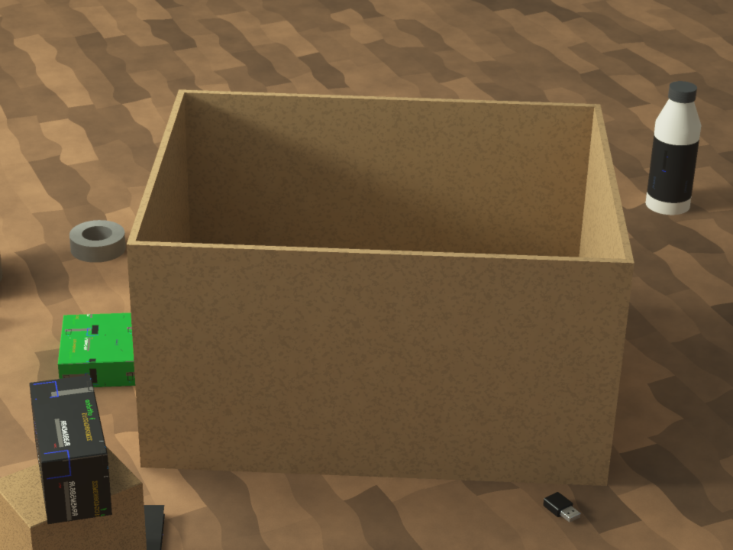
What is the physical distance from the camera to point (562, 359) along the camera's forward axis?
1.307 metres

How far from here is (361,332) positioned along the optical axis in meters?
1.301

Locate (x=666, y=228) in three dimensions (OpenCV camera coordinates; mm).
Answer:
(331, -51, 1767)

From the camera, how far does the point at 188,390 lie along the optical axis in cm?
133.6

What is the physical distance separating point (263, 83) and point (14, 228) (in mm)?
468

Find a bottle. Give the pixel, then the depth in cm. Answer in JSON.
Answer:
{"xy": [674, 152], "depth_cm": 175.6}

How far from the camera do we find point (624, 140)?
1.959m

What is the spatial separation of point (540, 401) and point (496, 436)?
50 mm

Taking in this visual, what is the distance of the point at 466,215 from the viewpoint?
1575 mm

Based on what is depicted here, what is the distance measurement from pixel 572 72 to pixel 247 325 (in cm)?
96.5

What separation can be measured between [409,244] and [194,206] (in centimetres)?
21.6

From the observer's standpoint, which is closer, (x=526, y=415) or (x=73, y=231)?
(x=526, y=415)

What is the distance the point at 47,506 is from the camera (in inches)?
44.71

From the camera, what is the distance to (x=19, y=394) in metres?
1.468

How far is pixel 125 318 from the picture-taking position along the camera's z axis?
1.532 metres

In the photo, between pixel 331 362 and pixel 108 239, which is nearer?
pixel 331 362

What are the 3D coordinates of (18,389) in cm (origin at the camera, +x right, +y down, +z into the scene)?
(-32.0, 10.5, 147.6)

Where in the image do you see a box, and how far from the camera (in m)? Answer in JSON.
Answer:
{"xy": [70, 449], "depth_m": 1.128}

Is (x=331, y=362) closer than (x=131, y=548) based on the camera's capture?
No
